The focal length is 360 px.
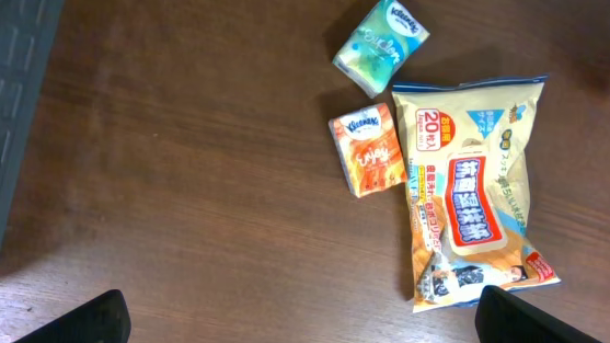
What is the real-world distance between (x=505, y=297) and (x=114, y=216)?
32.8cm

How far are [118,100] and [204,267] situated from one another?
17.1cm

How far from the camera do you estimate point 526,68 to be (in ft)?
1.184

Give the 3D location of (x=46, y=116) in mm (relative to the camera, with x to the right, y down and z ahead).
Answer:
(-228, -48, 313)

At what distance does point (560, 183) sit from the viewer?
0.372 m

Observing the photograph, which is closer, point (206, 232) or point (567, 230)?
point (206, 232)

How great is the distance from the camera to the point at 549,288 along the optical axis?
37.7cm

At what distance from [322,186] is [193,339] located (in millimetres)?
193

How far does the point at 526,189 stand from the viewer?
345 mm

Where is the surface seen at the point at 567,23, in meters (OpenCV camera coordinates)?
(0.269, -0.151, 0.364)

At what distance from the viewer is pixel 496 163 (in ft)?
1.101

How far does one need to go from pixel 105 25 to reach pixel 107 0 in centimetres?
2.2

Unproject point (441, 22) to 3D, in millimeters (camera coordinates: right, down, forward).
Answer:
(133, -145, 349)

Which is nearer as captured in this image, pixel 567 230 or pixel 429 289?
pixel 429 289

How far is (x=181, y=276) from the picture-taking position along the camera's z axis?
333mm

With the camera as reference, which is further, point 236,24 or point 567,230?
point 567,230

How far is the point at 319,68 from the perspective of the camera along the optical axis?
13.30 inches

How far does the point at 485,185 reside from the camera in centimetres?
33.5

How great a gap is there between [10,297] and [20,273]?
0.024 metres

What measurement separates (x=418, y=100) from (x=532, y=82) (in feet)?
0.358

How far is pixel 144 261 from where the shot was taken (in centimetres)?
32.8
